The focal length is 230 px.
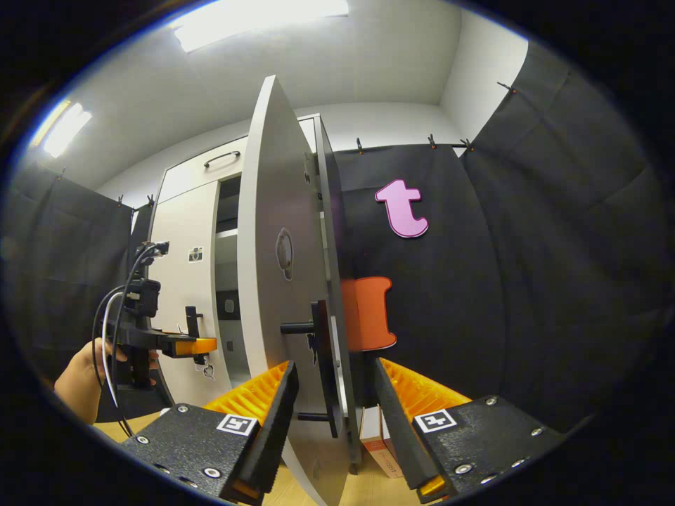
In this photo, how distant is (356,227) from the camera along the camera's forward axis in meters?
0.970

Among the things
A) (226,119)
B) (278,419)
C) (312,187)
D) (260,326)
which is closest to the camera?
(278,419)

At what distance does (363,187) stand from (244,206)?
0.945 meters

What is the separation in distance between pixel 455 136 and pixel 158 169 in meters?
3.602

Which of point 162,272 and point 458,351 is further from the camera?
point 458,351

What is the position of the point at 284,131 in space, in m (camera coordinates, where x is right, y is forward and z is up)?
(-0.068, 0.249, 0.182)

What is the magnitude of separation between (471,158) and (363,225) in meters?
0.750

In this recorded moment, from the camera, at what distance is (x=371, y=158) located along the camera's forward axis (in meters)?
1.075

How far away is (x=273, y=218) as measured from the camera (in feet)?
0.622

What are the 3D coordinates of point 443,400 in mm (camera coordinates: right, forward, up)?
(50, 74, -77)

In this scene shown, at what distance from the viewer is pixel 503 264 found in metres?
0.764

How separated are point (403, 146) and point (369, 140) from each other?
1016 millimetres

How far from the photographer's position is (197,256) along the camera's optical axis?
458 mm

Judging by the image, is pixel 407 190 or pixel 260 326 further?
pixel 407 190

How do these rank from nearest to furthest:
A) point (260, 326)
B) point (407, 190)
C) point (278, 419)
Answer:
1. point (278, 419)
2. point (260, 326)
3. point (407, 190)

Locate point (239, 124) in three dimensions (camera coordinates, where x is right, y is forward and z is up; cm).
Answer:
(-114.0, 206.5, 173.2)

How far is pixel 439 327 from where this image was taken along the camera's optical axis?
76.8cm

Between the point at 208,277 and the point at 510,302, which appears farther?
the point at 510,302

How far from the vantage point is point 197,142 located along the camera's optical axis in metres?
2.082

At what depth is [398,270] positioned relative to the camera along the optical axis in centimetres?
88.3

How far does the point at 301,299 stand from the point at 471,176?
1175 mm

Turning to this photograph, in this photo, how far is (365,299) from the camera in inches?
33.78

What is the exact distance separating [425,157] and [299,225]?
1.044 metres
